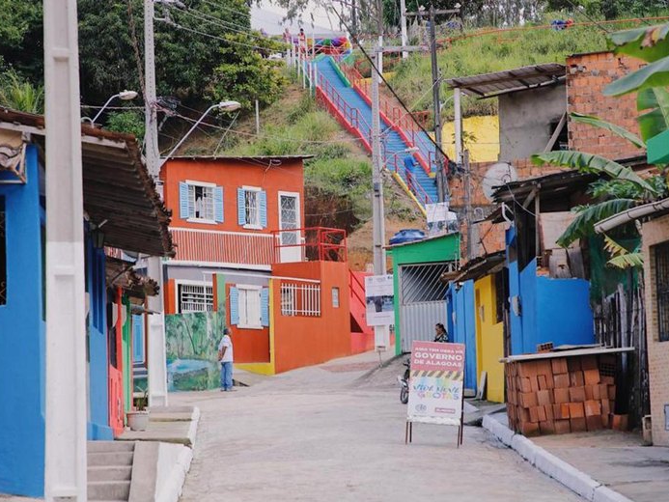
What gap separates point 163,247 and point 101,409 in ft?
10.1

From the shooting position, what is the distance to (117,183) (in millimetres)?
15363

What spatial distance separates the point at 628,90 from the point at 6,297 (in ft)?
22.0

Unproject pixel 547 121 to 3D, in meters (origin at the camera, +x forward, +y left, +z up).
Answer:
(32.67, -5.28, 3.21)

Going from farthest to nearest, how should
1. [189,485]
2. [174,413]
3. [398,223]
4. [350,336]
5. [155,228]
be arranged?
[398,223]
[350,336]
[174,413]
[155,228]
[189,485]

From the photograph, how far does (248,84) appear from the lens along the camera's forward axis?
70.5m

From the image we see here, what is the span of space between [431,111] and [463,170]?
35170mm

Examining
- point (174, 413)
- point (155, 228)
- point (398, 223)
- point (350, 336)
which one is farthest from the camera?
point (398, 223)

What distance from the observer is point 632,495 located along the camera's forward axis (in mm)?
12896

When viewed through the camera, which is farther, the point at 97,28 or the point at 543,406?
the point at 97,28

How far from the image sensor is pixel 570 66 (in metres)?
29.5

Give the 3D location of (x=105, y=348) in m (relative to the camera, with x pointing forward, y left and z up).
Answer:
(20.95, 3.63, -1.56)

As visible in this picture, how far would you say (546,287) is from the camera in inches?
903

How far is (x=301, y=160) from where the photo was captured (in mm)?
49623

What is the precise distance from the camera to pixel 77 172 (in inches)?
424

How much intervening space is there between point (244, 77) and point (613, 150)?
145 ft

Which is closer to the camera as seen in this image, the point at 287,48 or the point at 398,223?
the point at 398,223

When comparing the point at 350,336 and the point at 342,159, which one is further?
the point at 342,159

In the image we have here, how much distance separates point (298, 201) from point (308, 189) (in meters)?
10.9

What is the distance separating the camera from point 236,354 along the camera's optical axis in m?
42.2

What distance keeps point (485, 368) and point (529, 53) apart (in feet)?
147

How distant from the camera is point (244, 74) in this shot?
232ft

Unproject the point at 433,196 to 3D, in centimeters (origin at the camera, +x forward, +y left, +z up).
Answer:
(5866, -442, 242)
